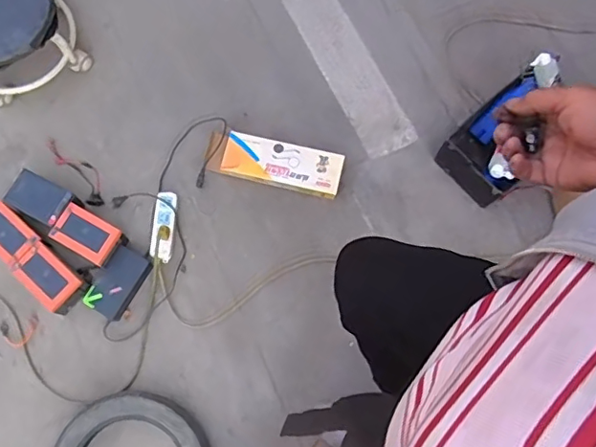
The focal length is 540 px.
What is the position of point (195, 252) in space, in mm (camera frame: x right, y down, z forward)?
(-266, 74, 1372)

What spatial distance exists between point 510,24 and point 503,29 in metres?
0.027

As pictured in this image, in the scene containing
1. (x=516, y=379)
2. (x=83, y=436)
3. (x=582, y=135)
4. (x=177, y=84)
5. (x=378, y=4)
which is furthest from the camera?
(x=378, y=4)

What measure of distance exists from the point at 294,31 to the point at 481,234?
78.5 cm

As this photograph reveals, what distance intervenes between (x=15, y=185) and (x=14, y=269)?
22.0 centimetres

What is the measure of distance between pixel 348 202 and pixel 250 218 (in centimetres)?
26.5

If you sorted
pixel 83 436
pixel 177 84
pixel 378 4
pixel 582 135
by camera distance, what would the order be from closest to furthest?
pixel 582 135
pixel 83 436
pixel 177 84
pixel 378 4

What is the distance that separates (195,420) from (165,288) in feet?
1.064

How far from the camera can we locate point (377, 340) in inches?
30.70

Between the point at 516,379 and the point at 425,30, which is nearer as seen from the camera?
the point at 516,379

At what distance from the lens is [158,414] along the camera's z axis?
1.194 meters

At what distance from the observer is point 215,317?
4.334 feet

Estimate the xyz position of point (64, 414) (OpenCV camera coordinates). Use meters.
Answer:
(-0.556, 0.455, 1.230)

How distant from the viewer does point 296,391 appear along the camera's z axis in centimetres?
128.9

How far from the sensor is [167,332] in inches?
50.88

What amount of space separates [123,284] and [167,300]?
115 millimetres

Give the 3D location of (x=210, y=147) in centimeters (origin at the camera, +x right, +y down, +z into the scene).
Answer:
(-23.8, -20.4, 144.3)

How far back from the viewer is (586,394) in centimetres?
20.9

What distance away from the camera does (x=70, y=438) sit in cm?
117.7

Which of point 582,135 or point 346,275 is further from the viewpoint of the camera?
point 346,275

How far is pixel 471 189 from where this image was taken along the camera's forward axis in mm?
1480

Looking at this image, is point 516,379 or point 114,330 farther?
point 114,330

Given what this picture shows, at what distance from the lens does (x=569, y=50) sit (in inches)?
66.31
